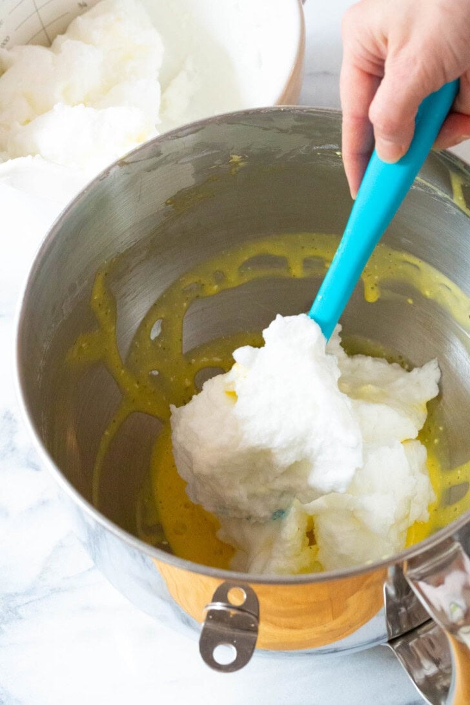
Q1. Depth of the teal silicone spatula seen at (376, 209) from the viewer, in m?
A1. 0.565

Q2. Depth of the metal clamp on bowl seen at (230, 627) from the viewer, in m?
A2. 0.485

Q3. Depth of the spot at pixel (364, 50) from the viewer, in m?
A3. 0.531

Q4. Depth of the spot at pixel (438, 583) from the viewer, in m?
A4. 0.482

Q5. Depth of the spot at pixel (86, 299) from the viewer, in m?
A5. 0.629

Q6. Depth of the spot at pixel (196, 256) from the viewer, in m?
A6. 0.684

